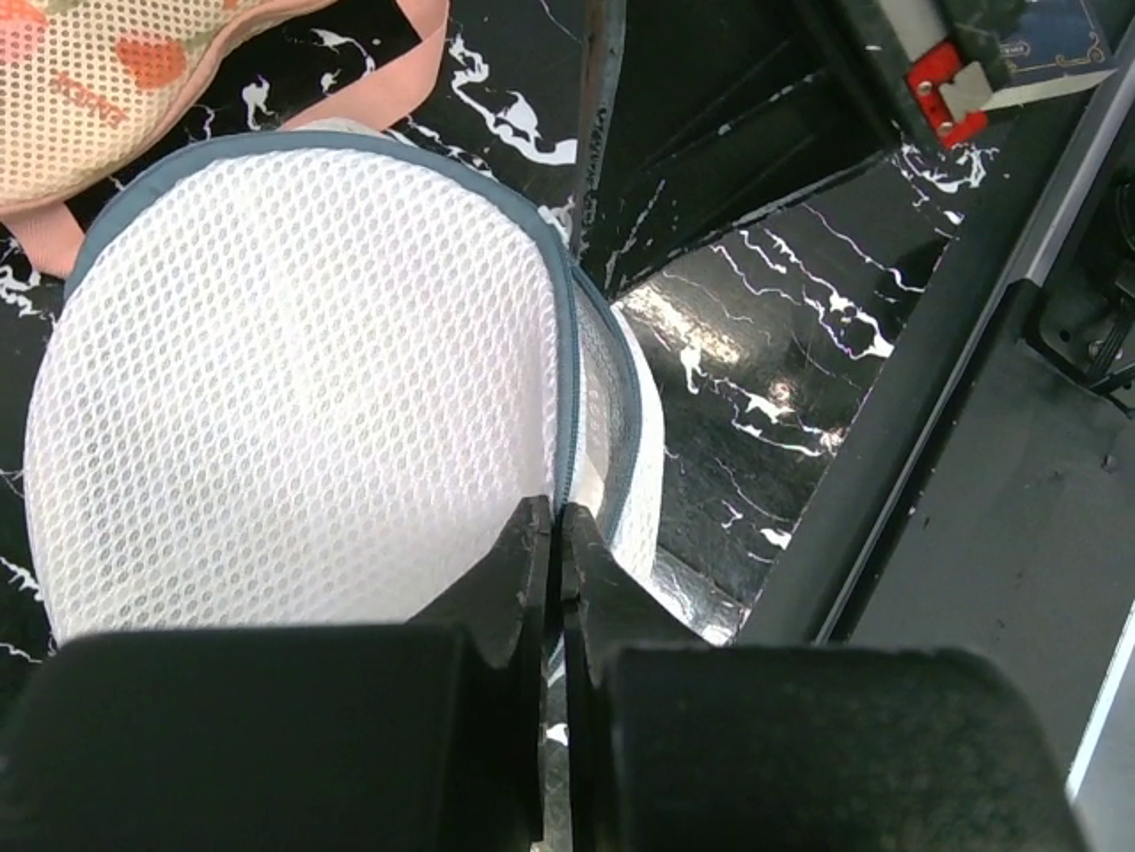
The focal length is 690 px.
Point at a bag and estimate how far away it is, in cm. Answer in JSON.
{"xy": [328, 347], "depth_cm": 16.7}
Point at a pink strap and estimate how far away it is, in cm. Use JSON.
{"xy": [380, 98], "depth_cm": 28.1}
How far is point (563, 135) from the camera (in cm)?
30.5
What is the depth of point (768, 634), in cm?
29.1
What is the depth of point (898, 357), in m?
0.33
